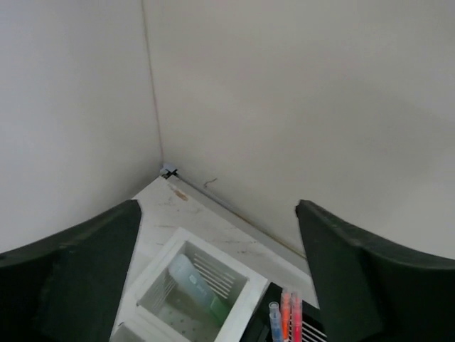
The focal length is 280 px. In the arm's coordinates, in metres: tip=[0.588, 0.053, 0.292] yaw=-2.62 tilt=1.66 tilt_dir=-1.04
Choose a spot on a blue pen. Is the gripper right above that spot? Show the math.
Blue pen: pixel (275, 316)
Where the gripper would land: (191, 333)
Error right in the image ≈ 0.065 m
Error up in the image ≈ -0.015 m (measured in the arm's xy plane; from this camera angle, the point appears above the landing spot)
Image right, in the arm's axes = (cos(yaw), sin(yaw)) = (cos(-2.62), sin(-2.62)) = (-0.867, -0.498)
Image up, in the arm's axes = (-sin(yaw), cos(yaw)) = (0.498, -0.867)
Move = error right * image right + error up * image up = 0.065 * (-0.867, -0.498) + (-0.015) * (0.498, -0.867) = (-0.064, -0.019) m
New position = tip + move = (0.588, 0.053) + (-0.064, -0.019) = (0.524, 0.034) m
Length of the move = sqrt((-0.064)^2 + (-0.019)^2) = 0.067 m
Lined up (within 0.02 m)? 0.067 >= 0.02, so no
